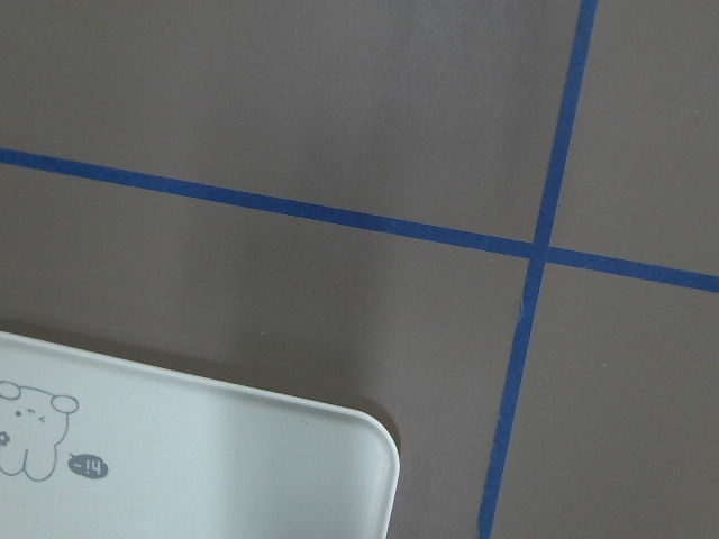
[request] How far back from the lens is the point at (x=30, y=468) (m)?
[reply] 0.353
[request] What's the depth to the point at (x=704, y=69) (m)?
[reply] 0.324
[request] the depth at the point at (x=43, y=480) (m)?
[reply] 0.353
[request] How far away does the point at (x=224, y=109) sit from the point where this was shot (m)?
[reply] 0.343
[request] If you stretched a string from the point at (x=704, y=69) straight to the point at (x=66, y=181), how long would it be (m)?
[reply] 0.421
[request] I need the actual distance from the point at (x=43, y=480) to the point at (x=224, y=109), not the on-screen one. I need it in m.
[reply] 0.280
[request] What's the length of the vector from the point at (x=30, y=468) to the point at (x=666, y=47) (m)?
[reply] 0.502
